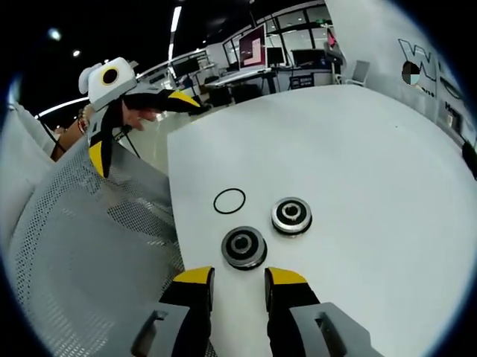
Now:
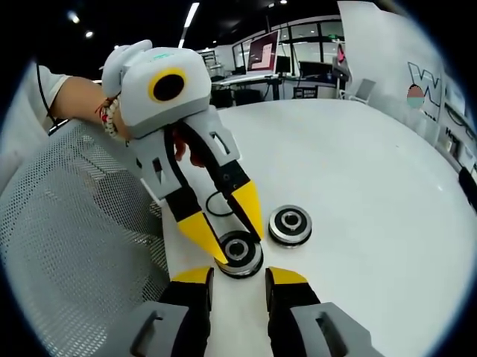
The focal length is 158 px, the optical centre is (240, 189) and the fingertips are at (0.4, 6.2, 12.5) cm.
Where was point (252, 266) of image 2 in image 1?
[257, 257]
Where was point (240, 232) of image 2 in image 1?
[244, 227]
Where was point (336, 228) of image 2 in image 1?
[336, 215]
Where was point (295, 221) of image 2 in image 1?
[295, 212]
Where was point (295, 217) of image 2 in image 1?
[295, 208]
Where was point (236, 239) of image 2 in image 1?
[241, 234]
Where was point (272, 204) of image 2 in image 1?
[273, 198]
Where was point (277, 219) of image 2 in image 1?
[278, 211]
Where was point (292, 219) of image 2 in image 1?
[292, 210]
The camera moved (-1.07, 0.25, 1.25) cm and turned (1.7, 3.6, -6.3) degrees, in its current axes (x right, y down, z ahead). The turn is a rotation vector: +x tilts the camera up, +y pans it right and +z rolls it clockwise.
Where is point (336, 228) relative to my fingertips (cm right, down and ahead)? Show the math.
Same point in image 1: (336, 215)
Lens distortion: too large to triangulate
Depth ≈ 14.6 cm
Right of the camera ≈ 10.6 cm
Down from the camera ≈ 4.3 cm
From the fingertips = (right, down, depth) − fingertips = (10.6, 4.3, 14.6) − (0.4, 6.2, 12.5) = (10.2, -1.9, 2.1) cm
Is that point where the fingertips would close? no
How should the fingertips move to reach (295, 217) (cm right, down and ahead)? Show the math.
Same point in image 1: (295, 208)
Lens distortion: too large to triangulate
Depth ≈ 14.3 cm
Right of the camera ≈ 5.3 cm
Down from the camera ≈ 2.7 cm
From the fingertips = (right, down, depth) − fingertips = (5.3, 2.7, 14.3) − (0.4, 6.2, 12.5) = (4.9, -3.5, 1.8) cm
Is that point where the fingertips would close? no
